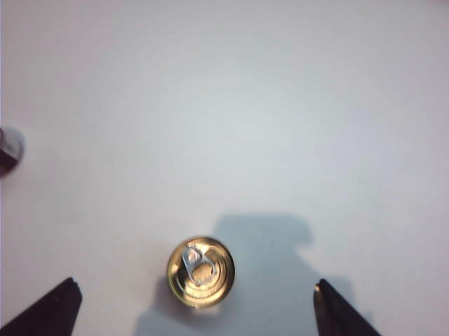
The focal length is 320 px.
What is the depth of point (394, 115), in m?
0.342
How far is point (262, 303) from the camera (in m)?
0.279
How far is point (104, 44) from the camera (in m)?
0.378
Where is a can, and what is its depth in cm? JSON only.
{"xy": [200, 267], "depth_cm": 25.2}
